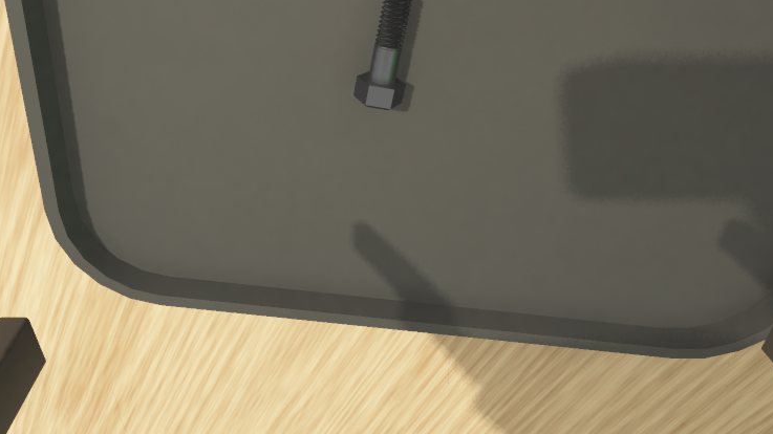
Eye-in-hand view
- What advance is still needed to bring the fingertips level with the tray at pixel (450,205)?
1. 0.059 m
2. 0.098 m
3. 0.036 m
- 2
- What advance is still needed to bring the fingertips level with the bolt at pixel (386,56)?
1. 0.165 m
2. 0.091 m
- 2
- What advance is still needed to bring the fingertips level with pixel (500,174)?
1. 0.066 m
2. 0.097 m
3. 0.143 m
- 2
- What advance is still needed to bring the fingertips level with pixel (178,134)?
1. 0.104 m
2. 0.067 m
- 1
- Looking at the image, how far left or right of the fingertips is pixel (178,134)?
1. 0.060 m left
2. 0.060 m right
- 1
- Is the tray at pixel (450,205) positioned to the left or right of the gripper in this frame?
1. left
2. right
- 2
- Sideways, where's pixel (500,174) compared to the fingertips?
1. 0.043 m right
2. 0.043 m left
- 1
